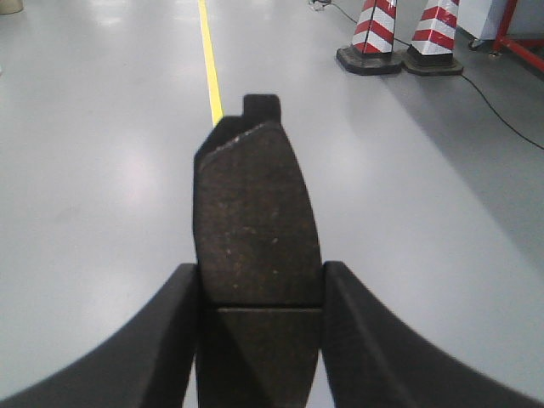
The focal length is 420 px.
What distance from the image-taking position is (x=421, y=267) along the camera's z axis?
1.428m

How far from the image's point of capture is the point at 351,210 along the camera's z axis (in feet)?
5.369

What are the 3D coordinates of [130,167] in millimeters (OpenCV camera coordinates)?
(-558, -81, 1799)

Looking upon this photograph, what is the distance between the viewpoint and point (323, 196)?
1695 mm

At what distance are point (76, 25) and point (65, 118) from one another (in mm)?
1393

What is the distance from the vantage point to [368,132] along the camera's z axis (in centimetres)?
208.3

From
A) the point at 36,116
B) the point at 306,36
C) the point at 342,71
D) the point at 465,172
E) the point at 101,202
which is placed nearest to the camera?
the point at 101,202

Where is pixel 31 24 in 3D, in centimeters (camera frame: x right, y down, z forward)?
(-169.3, -119.8, 312.5)

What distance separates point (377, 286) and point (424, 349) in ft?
4.419

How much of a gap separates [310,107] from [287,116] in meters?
0.184

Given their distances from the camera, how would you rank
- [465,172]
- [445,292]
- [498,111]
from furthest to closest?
[498,111] → [465,172] → [445,292]

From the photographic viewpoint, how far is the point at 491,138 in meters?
2.079

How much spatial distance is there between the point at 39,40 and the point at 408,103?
96.60 inches

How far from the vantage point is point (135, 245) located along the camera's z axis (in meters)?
1.457

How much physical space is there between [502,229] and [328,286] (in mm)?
1721

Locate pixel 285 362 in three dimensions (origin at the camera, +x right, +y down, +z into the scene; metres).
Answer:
(0.007, 0.053, 0.127)

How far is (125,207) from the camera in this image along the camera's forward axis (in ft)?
5.264

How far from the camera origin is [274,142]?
12.4 centimetres

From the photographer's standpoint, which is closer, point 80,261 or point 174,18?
point 80,261

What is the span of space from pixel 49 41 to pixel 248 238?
3.263 metres

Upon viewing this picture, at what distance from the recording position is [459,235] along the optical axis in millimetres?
1555

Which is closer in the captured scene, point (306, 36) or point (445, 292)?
point (445, 292)

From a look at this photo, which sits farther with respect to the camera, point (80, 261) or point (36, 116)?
point (36, 116)
